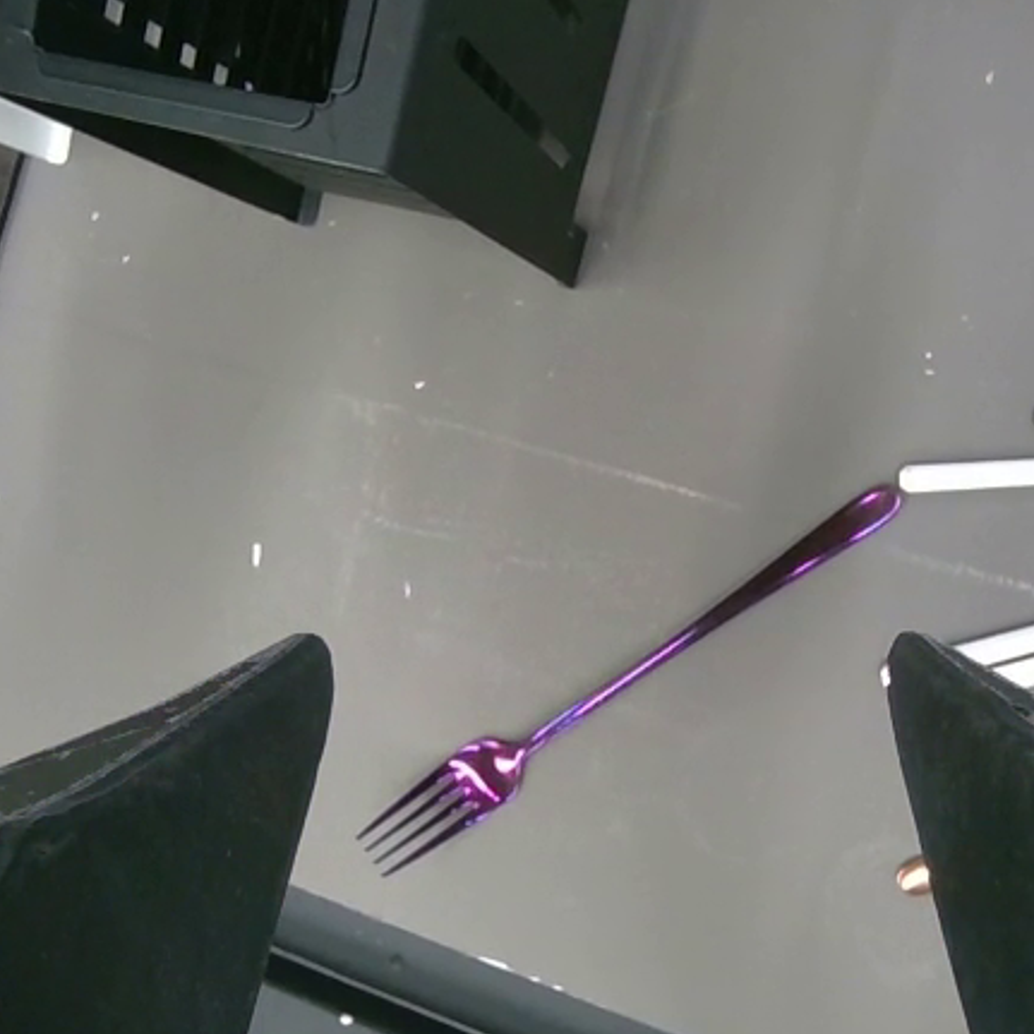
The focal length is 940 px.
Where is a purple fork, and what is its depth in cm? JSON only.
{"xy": [478, 776], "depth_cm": 32.8}
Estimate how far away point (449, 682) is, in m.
0.332
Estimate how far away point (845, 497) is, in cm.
29.7
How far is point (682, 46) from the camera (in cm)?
30.0
